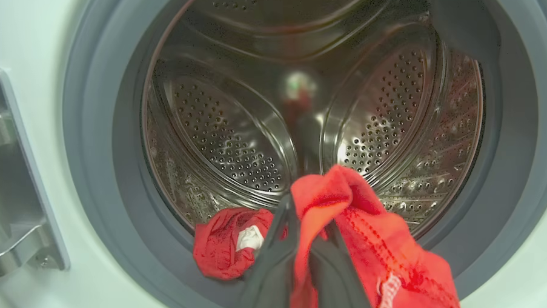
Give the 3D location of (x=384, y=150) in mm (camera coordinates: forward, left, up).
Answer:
(539, -207, 6)

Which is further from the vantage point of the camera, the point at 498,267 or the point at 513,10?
the point at 498,267

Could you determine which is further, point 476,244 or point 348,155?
point 348,155

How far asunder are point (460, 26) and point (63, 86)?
0.250 meters

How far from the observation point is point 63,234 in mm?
218

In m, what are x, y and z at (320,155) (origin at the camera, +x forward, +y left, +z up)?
(0.546, -0.088, -0.003)

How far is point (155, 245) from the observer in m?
0.239

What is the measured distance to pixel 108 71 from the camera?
0.592 ft

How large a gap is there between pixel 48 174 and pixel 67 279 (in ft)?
0.297

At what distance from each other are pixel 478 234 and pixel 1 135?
34.7 centimetres

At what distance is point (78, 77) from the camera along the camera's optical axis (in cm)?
17.9

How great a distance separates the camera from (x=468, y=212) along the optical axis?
25.6 cm

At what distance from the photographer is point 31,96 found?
0.182 m

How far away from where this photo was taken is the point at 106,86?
0.602ft

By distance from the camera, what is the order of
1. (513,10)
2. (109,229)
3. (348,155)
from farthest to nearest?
(348,155) > (109,229) > (513,10)

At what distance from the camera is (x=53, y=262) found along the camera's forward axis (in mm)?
222

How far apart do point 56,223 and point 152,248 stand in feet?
0.214
